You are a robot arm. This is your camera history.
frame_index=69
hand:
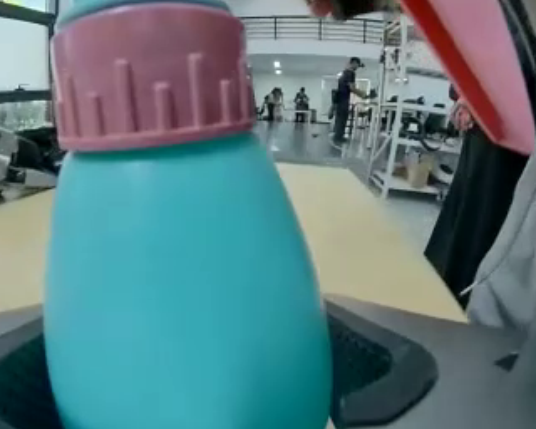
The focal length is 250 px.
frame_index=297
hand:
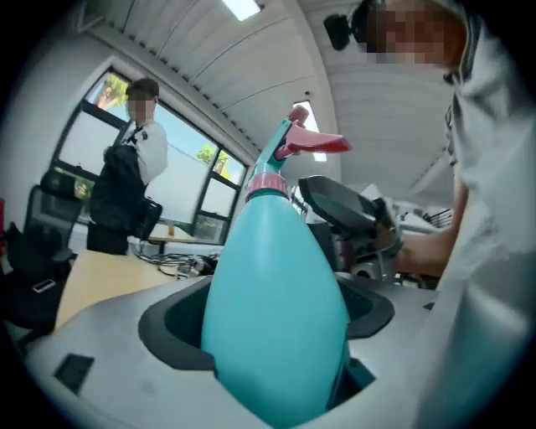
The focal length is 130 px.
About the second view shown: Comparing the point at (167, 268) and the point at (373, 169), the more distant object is the point at (373, 169).
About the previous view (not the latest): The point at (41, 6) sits 4 ft from the camera.
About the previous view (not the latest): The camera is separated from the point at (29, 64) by 5 ft.
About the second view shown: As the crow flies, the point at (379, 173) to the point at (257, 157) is 9 ft.
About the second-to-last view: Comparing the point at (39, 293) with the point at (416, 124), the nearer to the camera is the point at (39, 293).
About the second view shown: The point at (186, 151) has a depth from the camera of 6 ft.
